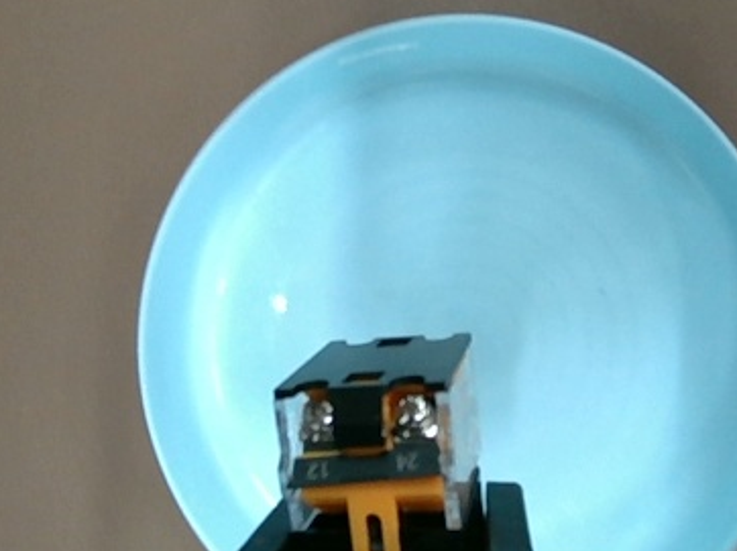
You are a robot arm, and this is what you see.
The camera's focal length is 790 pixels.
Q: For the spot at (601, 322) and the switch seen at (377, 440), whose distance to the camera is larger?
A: The spot at (601, 322)
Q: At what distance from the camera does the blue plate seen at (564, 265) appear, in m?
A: 0.230 m
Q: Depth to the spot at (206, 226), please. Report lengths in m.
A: 0.238 m
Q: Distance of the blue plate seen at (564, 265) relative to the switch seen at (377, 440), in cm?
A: 12.1 cm
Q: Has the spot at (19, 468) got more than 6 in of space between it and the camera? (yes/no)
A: Yes
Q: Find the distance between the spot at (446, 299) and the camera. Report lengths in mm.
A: 235 mm
